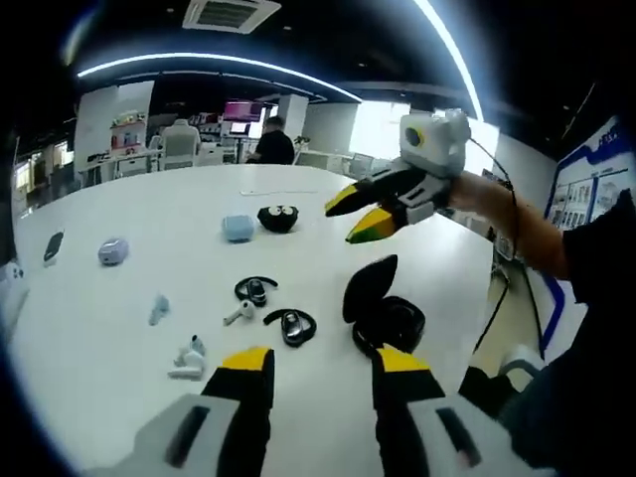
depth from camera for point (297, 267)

27.7 centimetres.

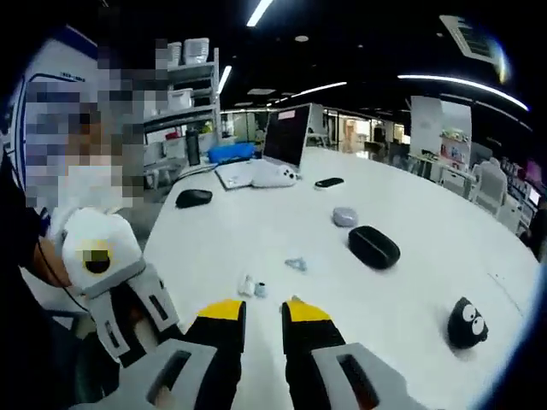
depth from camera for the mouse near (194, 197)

42.6 centimetres.

